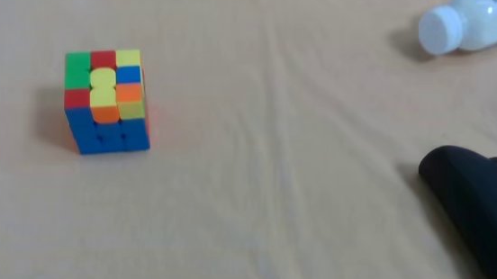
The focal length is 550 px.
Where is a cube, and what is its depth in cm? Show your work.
Location: (104, 96)
Endpoints: (101, 52), (109, 152)
Span in pixels = sqrt((109 - 101)^2 + (152 - 52)^2) = 100 px
Physical span: about 7.8 cm
Depth = focal length * physical span / span in pixels = 550 * 7.8 / 100 = 42.9 cm
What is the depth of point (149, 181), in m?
0.43
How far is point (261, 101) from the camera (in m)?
0.48
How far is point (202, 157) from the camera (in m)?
0.45
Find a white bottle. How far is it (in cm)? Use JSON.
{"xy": [483, 17], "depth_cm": 49.6}
